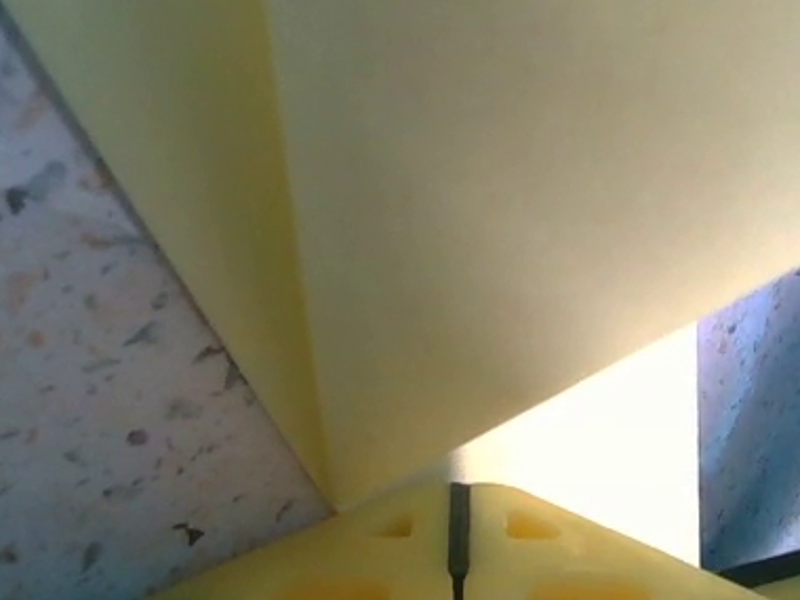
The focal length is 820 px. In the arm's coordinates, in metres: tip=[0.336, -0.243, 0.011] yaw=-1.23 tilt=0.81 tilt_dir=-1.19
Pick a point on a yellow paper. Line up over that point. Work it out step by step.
Yellow paper: at (577, 100)
Where the gripper would land: (442, 512)
Gap right in the picture ≈ 0.014 m
Gap up in the picture ≈ 0.047 m
Picture right, in the arm's axes = (cos(yaw), sin(yaw)) = (cos(-1.23), sin(-1.23)) = (0.334, -0.942)
Picture up, in the arm's axes = (-sin(yaw), cos(yaw)) = (0.942, 0.334)
Move = gap right × picture right + gap up × picture up = 0.014 × (0.334, -0.942) + 0.047 × (0.942, 0.334) = (0.049, 0.003) m
Target = tip + move = (0.336, -0.243) + (0.049, 0.003) = (0.385, -0.240) m
Distance to move = √(0.049² + 0.003²) = 0.049 m
Lined up already (within 0.02 m)? 0.049 ≥ 0.02, so no
